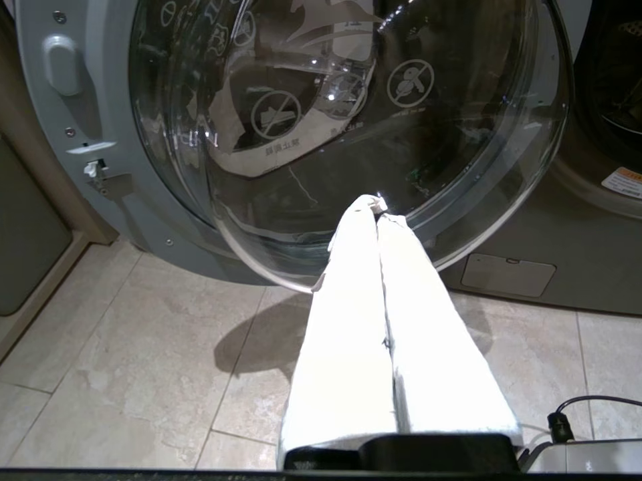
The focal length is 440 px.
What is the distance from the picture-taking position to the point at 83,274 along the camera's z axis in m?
1.06

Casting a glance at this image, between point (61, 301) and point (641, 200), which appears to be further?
point (61, 301)

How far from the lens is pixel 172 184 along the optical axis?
0.41 meters

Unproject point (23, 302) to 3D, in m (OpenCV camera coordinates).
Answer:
(-0.648, 0.137, 0.968)

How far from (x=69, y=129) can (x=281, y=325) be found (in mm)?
644

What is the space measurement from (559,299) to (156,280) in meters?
0.88

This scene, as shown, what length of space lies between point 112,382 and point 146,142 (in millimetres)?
672

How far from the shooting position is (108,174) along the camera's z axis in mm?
384

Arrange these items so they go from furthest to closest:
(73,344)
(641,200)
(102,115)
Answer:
(73,344) → (641,200) → (102,115)

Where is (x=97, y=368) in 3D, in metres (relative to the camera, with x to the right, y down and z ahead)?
(-0.453, 0.261, 0.896)

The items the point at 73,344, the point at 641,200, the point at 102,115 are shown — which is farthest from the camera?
the point at 73,344

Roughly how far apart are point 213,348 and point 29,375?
0.38 m

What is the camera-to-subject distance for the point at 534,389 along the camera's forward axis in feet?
2.60

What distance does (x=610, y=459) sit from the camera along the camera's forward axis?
487 millimetres

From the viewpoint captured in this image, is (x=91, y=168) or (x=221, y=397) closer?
(x=91, y=168)

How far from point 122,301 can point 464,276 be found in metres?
0.76

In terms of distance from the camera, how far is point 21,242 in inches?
36.95

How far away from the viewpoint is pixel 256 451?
30.08 inches

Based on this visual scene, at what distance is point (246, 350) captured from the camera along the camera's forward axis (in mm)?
893

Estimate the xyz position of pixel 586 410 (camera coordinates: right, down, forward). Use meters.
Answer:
(0.478, 0.306, 0.759)

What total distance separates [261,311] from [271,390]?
17.9cm

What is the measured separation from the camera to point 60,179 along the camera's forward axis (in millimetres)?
951
